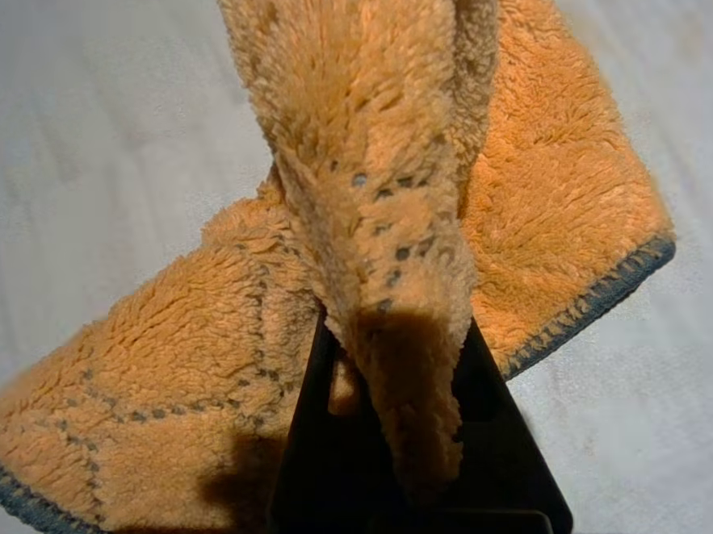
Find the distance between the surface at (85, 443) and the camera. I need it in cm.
The depth is 12.2 cm.
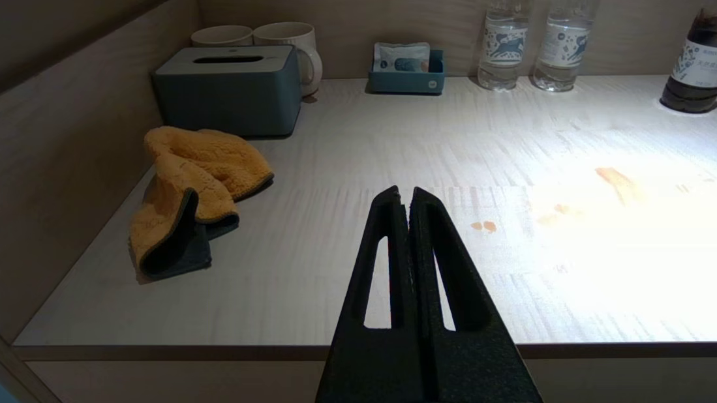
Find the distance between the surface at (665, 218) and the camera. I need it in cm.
The depth is 40.7 cm.
